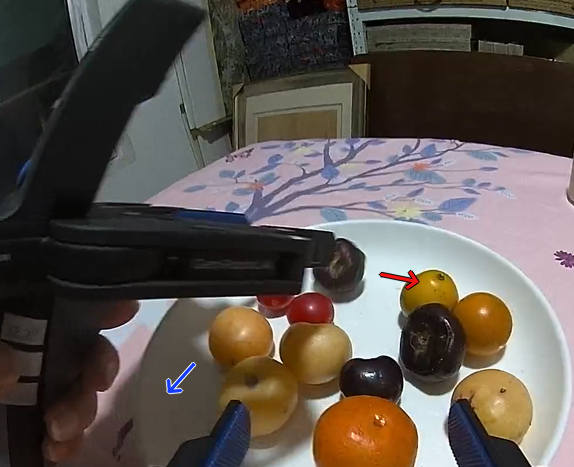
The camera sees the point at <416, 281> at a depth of 0.210 m.
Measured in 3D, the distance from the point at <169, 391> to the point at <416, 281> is 0.168 m.
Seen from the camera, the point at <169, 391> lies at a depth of 0.203 m.
